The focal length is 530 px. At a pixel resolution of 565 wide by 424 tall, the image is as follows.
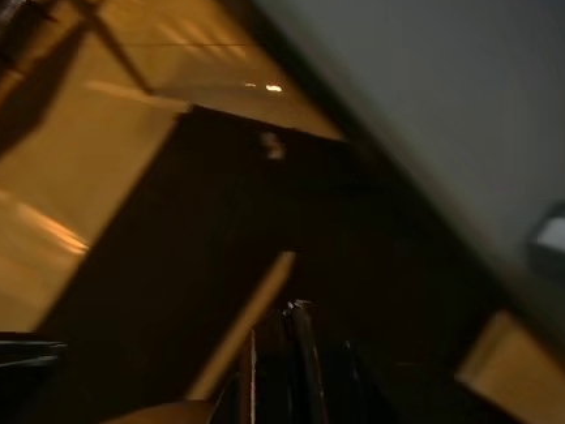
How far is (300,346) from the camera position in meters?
0.089

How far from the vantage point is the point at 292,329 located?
0.312 ft

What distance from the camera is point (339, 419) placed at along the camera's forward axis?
0.075 meters

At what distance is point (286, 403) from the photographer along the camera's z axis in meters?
0.079

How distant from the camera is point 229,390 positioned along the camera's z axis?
8.8 centimetres

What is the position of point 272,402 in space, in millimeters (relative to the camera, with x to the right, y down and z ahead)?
(-2, 29, 79)

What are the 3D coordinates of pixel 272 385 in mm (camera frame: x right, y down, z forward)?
(-2, 28, 83)

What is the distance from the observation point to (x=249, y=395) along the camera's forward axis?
0.267 ft

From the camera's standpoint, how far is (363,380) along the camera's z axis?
0.082 m

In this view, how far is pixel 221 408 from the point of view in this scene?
0.273ft

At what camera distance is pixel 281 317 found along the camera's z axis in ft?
0.330

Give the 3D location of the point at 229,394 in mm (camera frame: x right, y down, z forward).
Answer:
(-9, 31, 87)
